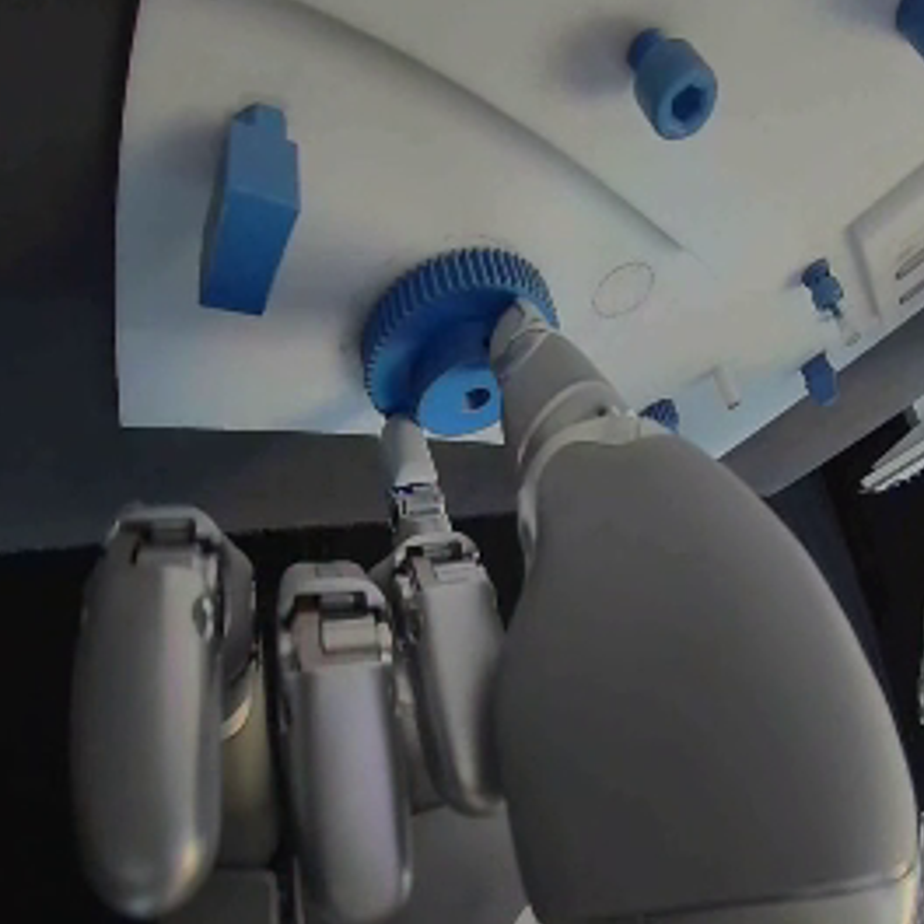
Roughly how long would you say the blue block at (257, 201) is? 3.0cm
Please give distance of the blue gear at (425, 334) from the blue block at (257, 201). 6.7cm
From where this photo was taken, how far away is the blue gear at (425, 334)? 12.3cm
